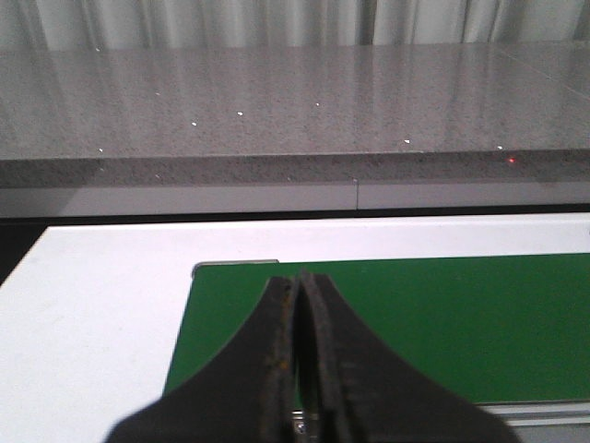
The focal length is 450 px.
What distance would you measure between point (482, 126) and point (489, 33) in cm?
61.1

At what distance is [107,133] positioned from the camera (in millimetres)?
634

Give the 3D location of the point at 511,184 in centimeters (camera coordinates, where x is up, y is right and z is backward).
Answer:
(2.2, 28.0, -59.2)

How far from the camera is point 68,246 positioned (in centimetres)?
56.9

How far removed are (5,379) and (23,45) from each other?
3.153 ft

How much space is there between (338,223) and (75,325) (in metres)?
0.326

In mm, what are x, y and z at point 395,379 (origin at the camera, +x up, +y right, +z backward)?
(-28, 15, -70)

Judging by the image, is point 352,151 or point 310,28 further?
point 310,28

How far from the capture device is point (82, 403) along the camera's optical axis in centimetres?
37.6

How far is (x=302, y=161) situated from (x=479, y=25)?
77.7 cm

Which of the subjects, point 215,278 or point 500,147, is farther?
point 500,147

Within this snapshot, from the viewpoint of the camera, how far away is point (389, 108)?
0.698 m

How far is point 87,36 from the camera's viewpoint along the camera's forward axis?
3.529 ft

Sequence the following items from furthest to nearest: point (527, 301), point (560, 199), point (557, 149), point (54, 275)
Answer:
point (560, 199), point (557, 149), point (54, 275), point (527, 301)

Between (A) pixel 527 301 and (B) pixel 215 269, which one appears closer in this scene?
(A) pixel 527 301

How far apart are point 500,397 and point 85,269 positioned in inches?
17.57

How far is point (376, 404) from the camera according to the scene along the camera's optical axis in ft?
0.207

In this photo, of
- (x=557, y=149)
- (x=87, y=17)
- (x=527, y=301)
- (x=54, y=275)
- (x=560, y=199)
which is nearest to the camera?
(x=527, y=301)

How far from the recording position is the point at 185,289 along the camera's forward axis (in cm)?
49.2

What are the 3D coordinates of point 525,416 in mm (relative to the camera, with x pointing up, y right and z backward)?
(-138, 148, -293)

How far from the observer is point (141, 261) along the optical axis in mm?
539

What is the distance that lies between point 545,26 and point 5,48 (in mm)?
1312

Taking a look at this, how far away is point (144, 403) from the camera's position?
0.374 metres
